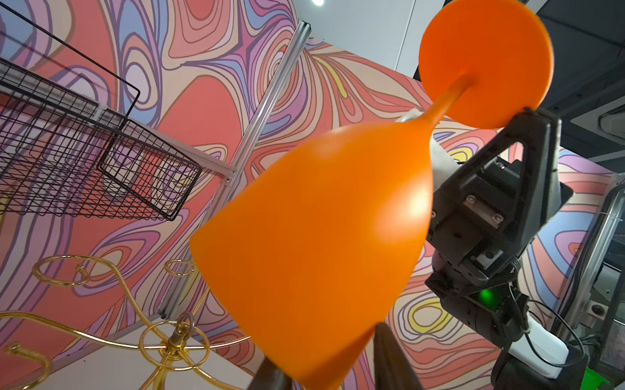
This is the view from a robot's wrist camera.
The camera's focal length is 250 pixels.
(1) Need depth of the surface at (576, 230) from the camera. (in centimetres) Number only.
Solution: 66
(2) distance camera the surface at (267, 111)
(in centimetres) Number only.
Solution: 82
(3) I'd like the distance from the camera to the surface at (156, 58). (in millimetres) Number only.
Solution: 474
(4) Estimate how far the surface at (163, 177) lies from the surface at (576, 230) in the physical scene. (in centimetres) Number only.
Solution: 109
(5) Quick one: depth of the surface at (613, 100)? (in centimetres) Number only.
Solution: 174
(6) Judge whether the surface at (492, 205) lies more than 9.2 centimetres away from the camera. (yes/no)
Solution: Yes
